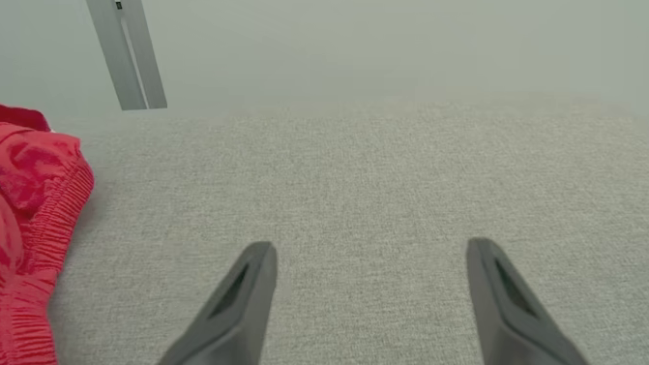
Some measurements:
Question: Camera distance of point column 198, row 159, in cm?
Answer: I'd estimate 36.6 centimetres.

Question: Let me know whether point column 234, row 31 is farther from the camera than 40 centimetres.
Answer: Yes.

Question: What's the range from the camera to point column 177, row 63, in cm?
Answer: 79.7 centimetres, roughly.

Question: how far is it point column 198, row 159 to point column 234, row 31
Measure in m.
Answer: I'd say 0.469 metres.

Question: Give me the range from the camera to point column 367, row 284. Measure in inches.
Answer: 9.6 inches, roughly.

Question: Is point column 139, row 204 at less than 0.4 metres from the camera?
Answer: Yes.

